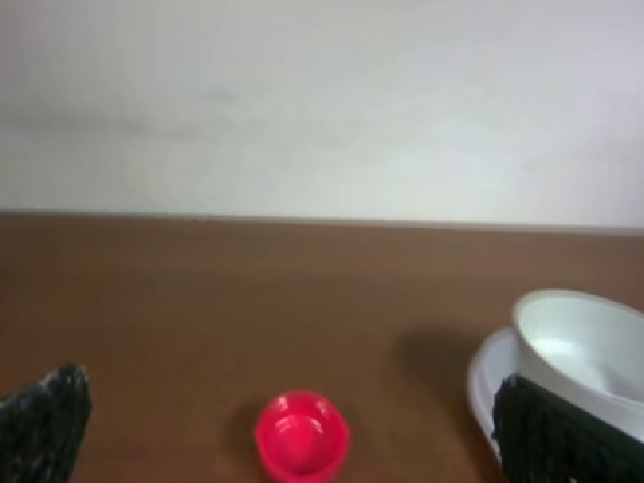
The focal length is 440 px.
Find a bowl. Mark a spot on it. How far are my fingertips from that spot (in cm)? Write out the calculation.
Where the fingertips would meet: pixel (295, 396), depth ≈ 9.5 cm
Bowl: pixel (303, 430), depth ≈ 31.3 cm
Forward = object depth - fingertip depth = 31.3 - 9.5 = 21.8 cm
Right of the fingertips ≈ 0.4 cm
Down from the fingertips ≈ 10.2 cm
Distance = sqrt(forward^2 + right^2 + down^2) = sqrt(21.8^2 + 0.4^2 + 10.2^2) = 24.1 cm
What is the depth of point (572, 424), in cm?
7.4
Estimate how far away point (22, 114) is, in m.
0.561
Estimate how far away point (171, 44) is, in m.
0.534
